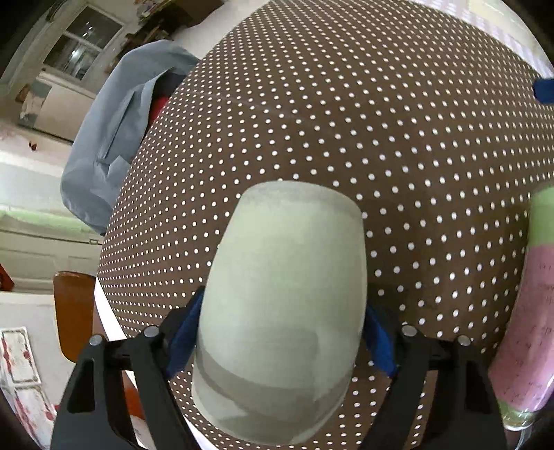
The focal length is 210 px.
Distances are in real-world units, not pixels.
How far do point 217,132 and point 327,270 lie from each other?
16.1 centimetres

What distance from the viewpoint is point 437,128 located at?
100 millimetres

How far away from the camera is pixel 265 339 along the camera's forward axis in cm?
6.5

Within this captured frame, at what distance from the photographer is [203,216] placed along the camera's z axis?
0.167 m

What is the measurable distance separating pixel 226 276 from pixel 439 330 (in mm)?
123

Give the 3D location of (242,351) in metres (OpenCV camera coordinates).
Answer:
(-0.012, 0.041, 0.064)

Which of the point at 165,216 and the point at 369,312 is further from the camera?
the point at 165,216

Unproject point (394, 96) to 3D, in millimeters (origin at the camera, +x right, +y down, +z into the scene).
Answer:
(83, -98, 114)

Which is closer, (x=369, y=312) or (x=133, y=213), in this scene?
(x=369, y=312)

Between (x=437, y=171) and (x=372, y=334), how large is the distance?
101 mm

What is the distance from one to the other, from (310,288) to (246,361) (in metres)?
0.034

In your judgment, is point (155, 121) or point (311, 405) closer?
point (311, 405)

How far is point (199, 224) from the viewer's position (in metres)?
0.168

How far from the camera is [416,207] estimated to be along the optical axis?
4.11 inches

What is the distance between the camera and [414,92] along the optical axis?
0.107 meters

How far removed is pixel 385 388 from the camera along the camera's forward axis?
0.095 metres

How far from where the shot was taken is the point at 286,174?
0.141 meters
